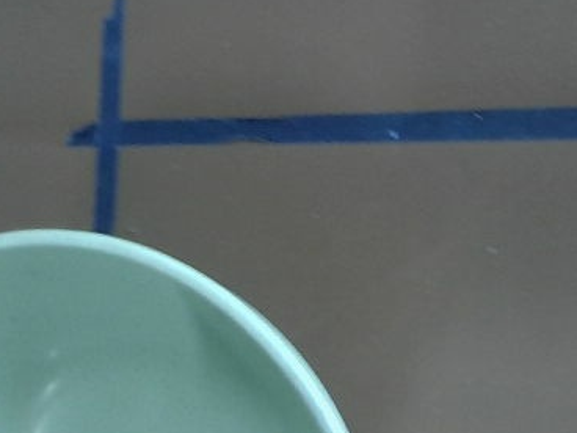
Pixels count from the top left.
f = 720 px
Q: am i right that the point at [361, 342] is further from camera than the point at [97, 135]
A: No.
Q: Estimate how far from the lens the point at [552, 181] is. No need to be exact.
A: Around 22 centimeters.
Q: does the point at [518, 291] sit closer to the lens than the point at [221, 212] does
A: Yes.
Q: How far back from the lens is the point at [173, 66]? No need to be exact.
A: Around 27 centimeters.
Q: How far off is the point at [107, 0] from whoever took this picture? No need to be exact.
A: Around 28 centimeters.
